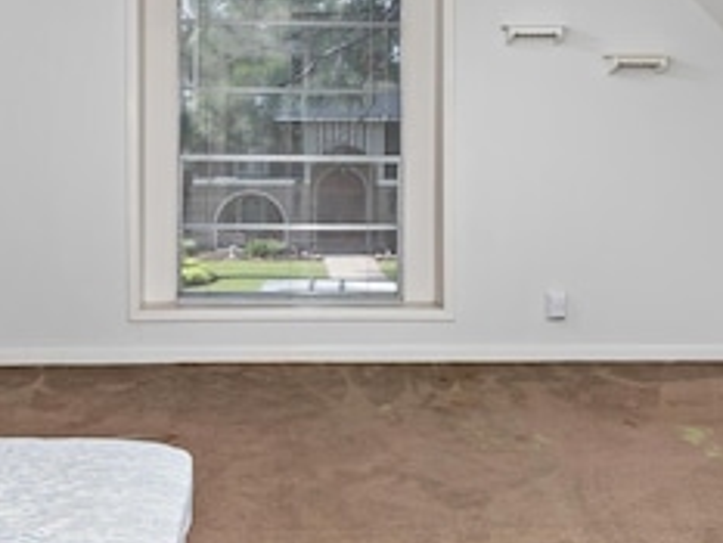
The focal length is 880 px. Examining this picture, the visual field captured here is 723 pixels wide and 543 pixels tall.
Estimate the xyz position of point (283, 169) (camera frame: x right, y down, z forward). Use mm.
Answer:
(-414, -543, 4514)

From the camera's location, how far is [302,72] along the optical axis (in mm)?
4447

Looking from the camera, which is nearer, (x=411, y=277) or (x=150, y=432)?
(x=150, y=432)

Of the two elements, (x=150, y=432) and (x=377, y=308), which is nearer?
(x=150, y=432)

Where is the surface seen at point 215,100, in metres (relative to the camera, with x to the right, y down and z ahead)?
(-0.76, -0.89, 4.42)

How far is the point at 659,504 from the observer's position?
2.74 metres

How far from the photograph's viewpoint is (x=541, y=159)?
172 inches

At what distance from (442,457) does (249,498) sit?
28.9 inches

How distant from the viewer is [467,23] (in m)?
4.28

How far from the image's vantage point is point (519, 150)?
14.3 feet

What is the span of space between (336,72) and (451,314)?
4.47 ft

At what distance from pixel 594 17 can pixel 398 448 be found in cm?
242

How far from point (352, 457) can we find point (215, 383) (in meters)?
1.09

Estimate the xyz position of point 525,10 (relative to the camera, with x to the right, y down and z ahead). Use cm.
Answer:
(80, -129, 430)

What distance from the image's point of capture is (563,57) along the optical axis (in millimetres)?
4339

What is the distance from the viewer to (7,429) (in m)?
3.28

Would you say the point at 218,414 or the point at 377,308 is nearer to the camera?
the point at 218,414

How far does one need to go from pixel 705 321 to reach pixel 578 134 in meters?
1.12

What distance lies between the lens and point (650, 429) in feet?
11.3

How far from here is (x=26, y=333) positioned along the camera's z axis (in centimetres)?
419

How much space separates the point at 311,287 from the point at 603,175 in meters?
1.57
